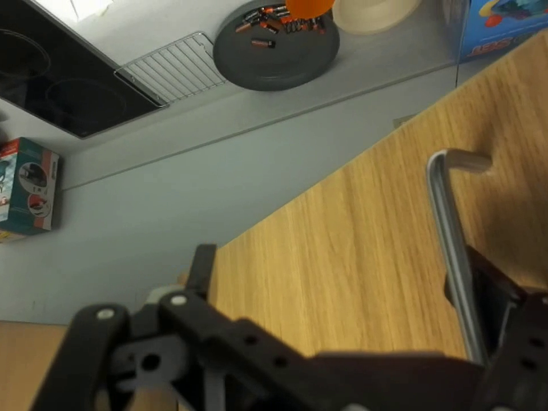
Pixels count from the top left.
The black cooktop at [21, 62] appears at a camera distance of 860 mm.
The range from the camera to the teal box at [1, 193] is 1065 mm.
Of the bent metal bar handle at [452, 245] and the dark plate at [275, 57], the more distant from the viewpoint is the dark plate.
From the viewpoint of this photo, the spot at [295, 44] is 875 mm away.
